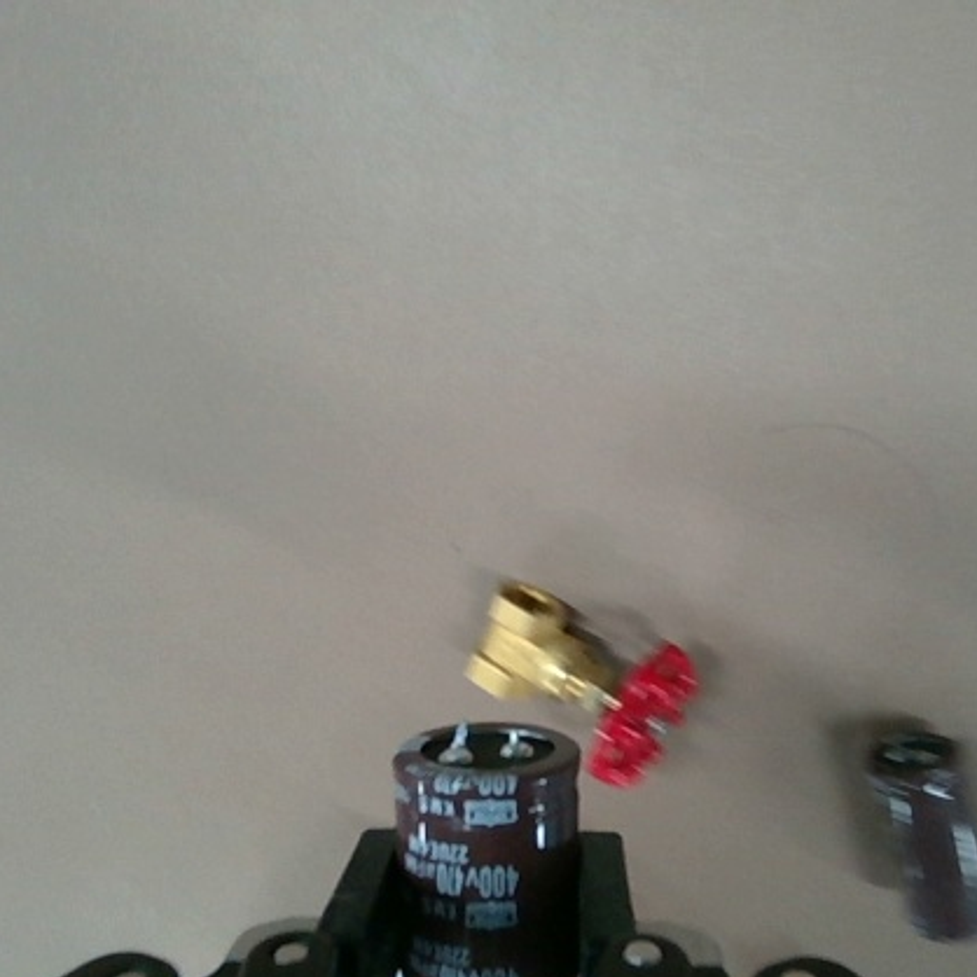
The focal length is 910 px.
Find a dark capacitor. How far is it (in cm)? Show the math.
Pixel: (487, 887)
Edge pixels: (404, 890), (579, 888)
Size in the image = sqrt((579 - 404)^2 + (890 - 888)^2) = 175 px
True size ≈ 2.7 cm
Distance from the camera = focal length * true size / size in the image = 910 * 2.7 / 175 = 14.0 cm
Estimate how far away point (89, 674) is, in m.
0.381
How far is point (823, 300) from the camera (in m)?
0.277
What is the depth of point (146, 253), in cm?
32.6
